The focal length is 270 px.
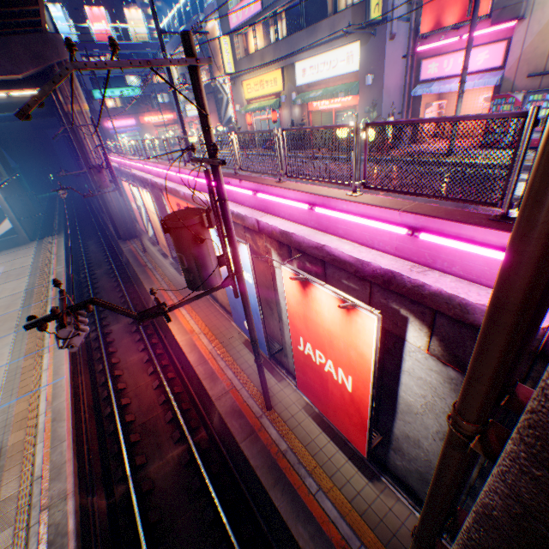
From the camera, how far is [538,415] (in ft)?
4.74

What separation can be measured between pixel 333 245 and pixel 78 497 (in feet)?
33.6

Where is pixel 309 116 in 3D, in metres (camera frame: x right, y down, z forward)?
(2.46, -11.22, 19.47)

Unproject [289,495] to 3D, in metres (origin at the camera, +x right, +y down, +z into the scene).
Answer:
(0.40, 5.84, 7.26)

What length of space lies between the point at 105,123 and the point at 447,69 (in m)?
53.3

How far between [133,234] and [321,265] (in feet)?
82.8

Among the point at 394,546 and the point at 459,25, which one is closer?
the point at 394,546

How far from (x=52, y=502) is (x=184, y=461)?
3.62m

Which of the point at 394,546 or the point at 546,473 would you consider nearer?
the point at 546,473

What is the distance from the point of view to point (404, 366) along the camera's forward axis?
528 cm

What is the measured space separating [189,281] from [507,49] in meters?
16.4

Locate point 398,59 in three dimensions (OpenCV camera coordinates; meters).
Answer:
(6.39, -11.08, 14.16)

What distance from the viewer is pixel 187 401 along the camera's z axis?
452 inches

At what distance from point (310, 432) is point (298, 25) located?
22897mm

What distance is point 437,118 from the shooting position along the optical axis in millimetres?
3969

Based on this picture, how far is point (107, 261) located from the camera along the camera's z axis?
2567 cm

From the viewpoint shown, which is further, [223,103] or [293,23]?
[223,103]

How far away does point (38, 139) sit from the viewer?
63062 mm

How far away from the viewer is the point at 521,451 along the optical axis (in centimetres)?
159

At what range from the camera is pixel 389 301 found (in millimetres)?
4902

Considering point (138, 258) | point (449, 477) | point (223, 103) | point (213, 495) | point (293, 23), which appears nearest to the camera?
point (449, 477)

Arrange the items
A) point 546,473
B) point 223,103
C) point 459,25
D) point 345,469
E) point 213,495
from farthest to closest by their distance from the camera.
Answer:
point 223,103, point 459,25, point 213,495, point 345,469, point 546,473

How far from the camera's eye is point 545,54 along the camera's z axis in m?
10.6
